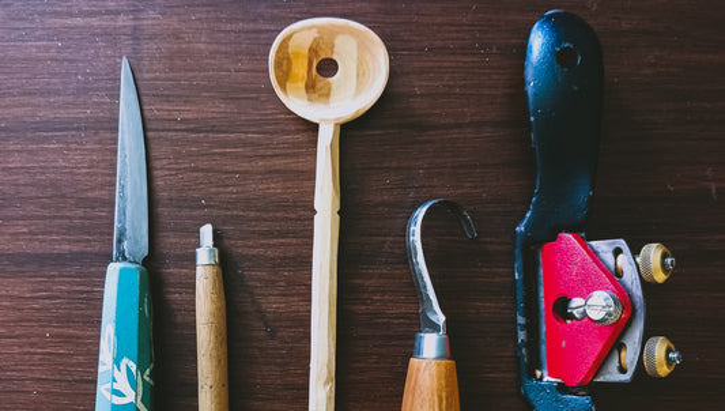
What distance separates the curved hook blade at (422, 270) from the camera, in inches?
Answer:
It's roughly 15.4 inches from the lens.
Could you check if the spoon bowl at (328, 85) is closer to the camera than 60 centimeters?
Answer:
Yes.
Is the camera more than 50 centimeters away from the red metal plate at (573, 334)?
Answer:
No.
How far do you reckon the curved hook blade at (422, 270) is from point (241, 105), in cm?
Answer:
Best guess: 10.1 centimeters.
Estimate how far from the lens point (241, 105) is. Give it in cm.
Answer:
41.0 centimeters.
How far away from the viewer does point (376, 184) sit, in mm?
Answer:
That's 408 millimeters.
